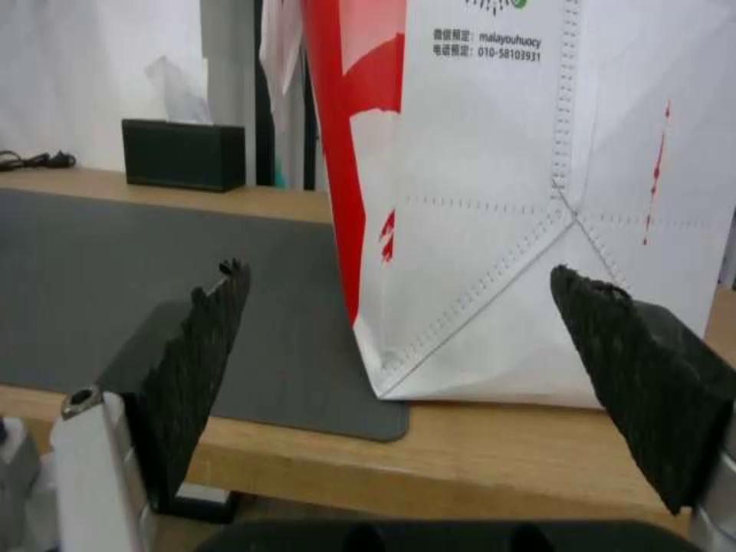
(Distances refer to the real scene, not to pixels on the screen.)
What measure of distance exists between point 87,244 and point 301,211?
31.8 cm

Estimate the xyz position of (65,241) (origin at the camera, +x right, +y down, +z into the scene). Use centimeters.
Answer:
(-34.6, -3.2, 42.6)

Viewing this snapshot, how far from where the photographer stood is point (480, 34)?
190mm

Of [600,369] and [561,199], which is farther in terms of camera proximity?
[561,199]

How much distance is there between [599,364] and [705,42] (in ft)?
0.568

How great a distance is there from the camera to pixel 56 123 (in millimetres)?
861

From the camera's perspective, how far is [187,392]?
89mm

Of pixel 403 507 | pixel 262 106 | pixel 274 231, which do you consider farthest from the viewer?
pixel 262 106

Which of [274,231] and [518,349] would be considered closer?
[518,349]

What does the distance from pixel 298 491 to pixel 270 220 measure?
1.430 ft

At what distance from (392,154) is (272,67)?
0.137 m

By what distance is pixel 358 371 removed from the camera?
0.251 m

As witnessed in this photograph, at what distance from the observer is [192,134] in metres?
0.712

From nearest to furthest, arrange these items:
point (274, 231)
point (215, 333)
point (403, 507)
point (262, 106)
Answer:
point (215, 333), point (403, 507), point (274, 231), point (262, 106)

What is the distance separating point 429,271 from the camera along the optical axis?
0.210m

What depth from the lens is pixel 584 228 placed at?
200 millimetres

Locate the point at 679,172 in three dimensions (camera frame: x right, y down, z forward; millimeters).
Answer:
(167, -42, 196)

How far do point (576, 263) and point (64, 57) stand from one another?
1.065m

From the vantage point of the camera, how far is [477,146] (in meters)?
0.197

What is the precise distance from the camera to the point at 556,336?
0.209 metres

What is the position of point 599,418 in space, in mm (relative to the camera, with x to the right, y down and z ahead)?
(141, 64, 224)

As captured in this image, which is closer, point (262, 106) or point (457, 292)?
point (457, 292)

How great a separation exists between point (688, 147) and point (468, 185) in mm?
117
